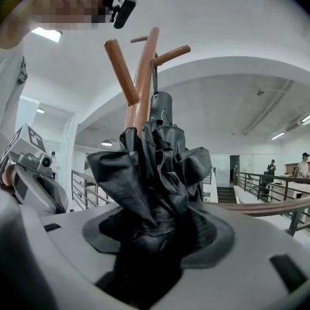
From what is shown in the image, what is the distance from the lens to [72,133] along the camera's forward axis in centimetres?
178.7

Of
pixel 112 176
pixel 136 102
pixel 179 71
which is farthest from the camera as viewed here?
pixel 179 71

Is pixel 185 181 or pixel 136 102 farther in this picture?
pixel 136 102

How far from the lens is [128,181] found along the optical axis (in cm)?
7.6

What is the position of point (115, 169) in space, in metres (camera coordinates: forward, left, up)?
(0.074, 0.033, -0.012)

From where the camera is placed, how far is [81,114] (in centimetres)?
196.2

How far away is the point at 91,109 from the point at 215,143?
572.0 cm

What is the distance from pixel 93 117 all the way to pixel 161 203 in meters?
2.418

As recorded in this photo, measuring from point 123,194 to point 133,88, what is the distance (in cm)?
13.6

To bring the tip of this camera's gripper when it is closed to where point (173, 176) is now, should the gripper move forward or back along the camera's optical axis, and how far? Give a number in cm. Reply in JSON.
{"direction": "back", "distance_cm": 2.1}

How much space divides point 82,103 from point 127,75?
2.924 m

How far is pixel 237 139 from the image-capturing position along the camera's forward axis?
419.9cm

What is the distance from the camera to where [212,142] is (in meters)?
4.728

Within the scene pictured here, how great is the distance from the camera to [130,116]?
0.405ft

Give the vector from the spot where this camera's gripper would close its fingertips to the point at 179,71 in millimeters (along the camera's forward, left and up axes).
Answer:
(702, -284, 1005)

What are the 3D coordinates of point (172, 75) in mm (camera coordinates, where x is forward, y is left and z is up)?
(873, -199, 946)

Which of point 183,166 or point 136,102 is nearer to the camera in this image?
point 183,166

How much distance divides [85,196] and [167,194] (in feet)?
6.979

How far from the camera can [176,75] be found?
866 mm

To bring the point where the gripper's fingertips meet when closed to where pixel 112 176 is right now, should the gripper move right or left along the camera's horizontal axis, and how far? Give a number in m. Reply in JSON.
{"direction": "left", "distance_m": 0.032}

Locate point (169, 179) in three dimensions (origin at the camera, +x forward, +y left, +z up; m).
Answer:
(0.086, -0.014, -0.023)

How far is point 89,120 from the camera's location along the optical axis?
6.218ft

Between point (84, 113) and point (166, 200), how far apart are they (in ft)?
9.485

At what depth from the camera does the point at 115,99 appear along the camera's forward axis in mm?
1303

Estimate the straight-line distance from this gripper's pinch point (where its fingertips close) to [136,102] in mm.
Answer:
135

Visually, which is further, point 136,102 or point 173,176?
point 136,102

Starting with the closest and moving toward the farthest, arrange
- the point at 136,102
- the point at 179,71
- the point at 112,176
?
1. the point at 112,176
2. the point at 136,102
3. the point at 179,71
